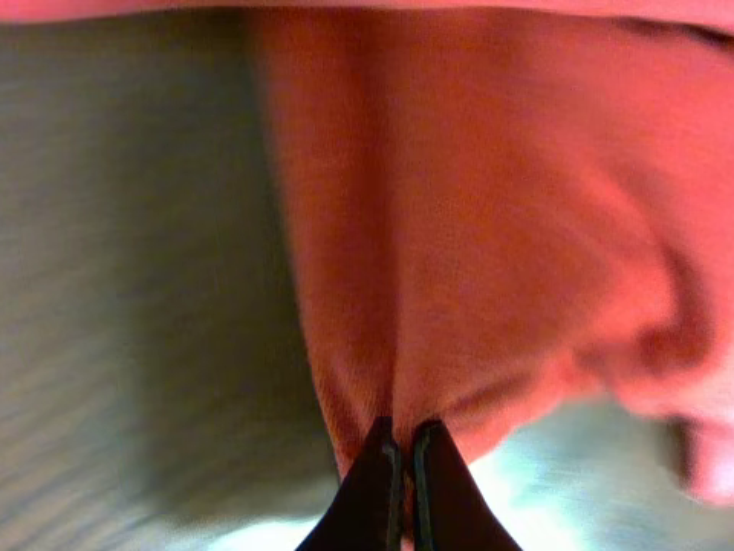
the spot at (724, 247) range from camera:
9.9 cm
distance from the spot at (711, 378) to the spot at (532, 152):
6.1 cm
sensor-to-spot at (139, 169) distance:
9.3 cm
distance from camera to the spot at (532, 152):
9.7 cm
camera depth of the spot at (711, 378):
9.9 cm
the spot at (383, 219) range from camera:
9.7 cm
